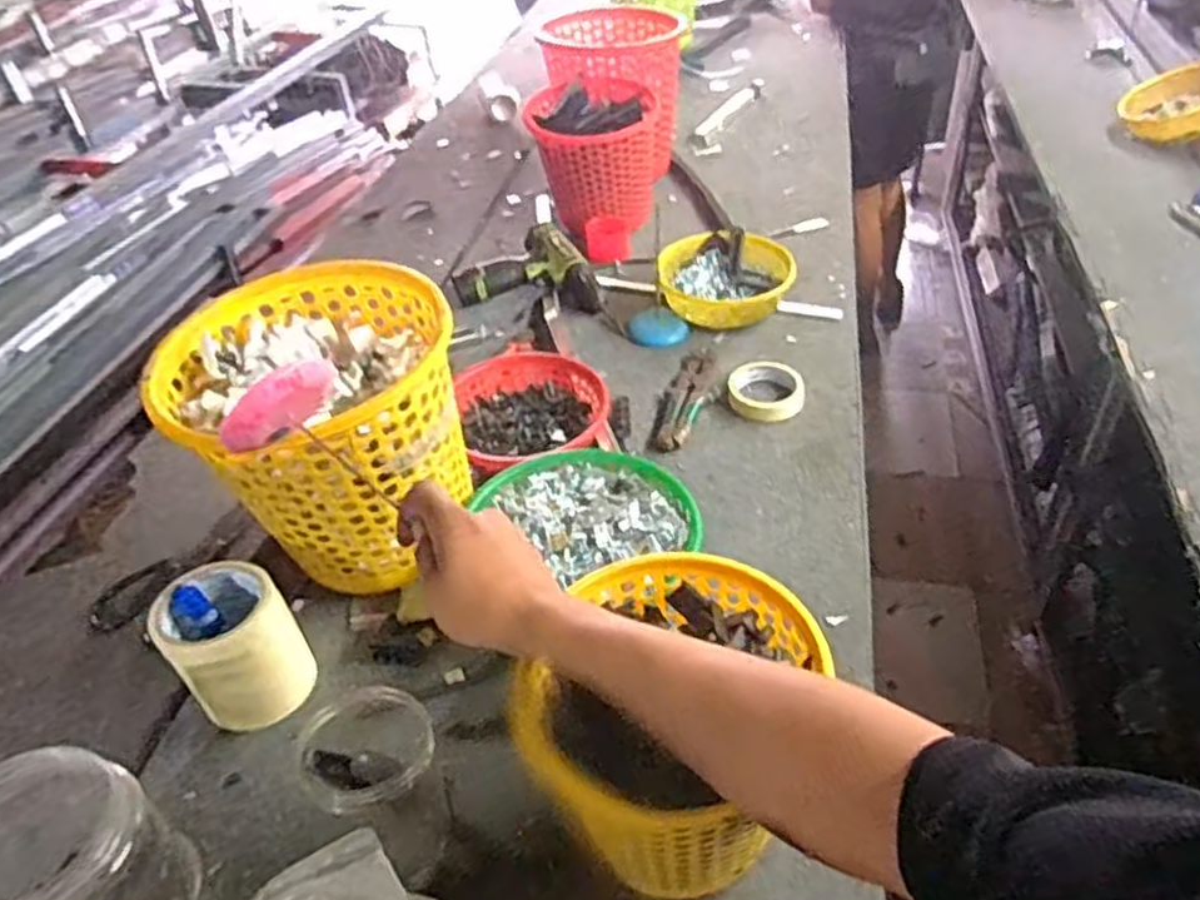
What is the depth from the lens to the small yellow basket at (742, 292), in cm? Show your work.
Edges: (656, 282), (796, 282)
Physical size across the line of sight ≈ 20.2 cm
Size in pixels = 796 - 656 = 140 px
Focal length ≈ 850 px
Depth = focal length · physical size / size in pixels = 850 · 20.2 / 140 = 122.6 cm
